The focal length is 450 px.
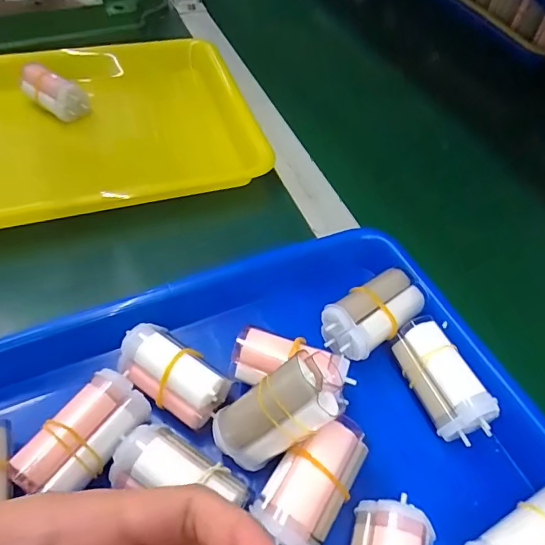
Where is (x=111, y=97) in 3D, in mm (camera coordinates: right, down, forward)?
(-194, -211, 545)

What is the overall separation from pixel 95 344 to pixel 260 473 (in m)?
0.128

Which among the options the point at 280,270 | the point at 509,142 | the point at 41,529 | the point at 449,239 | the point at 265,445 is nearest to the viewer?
the point at 41,529

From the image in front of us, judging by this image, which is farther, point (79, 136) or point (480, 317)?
point (480, 317)

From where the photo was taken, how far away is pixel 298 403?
21.6 centimetres

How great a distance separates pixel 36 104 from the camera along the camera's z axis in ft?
1.457

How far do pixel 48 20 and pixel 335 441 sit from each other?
57.1 centimetres

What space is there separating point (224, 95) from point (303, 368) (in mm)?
451

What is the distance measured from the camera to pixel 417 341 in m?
0.273

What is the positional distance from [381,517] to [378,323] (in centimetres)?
10.7

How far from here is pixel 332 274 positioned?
33.1 cm

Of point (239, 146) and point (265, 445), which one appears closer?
point (265, 445)

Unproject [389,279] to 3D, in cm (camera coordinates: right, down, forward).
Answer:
(7.6, 0.4, 29.2)

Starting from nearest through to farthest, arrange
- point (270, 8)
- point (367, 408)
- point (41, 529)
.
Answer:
1. point (41, 529)
2. point (367, 408)
3. point (270, 8)

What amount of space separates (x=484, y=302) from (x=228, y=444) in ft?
2.054

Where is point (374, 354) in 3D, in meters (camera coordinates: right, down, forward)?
(0.063, 0.051, 0.278)

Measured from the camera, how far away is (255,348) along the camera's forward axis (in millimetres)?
256

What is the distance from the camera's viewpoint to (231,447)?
233 millimetres

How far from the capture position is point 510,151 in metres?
0.639

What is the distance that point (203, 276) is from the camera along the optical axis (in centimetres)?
29.5

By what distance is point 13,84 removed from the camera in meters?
0.470

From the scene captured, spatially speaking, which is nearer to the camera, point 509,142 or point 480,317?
point 509,142

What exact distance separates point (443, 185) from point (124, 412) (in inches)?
25.44
